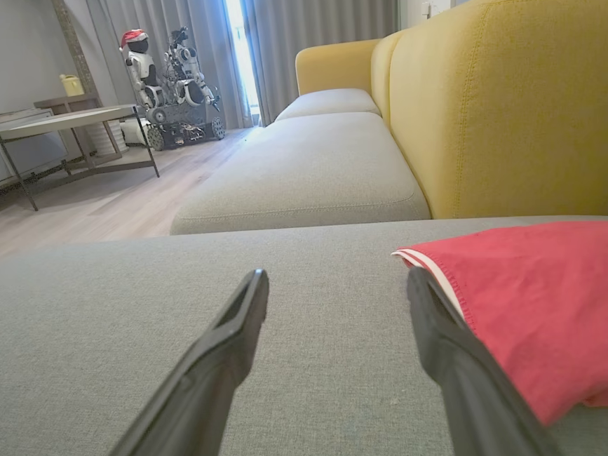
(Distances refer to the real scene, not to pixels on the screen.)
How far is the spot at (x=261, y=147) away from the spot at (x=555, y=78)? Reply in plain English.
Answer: A string stretched from the spot at (x=261, y=147) to the spot at (x=555, y=78) would measure 0.799m.
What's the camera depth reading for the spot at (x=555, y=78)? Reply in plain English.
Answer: The camera depth at the spot at (x=555, y=78) is 0.499m.
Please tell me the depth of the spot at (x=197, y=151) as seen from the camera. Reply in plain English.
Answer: The distance between the lens and the spot at (x=197, y=151) is 3.092m.
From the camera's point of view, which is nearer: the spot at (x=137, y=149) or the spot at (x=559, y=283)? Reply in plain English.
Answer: Between the spot at (x=137, y=149) and the spot at (x=559, y=283), the one closer to the camera is the spot at (x=559, y=283).
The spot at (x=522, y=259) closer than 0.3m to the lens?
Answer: yes
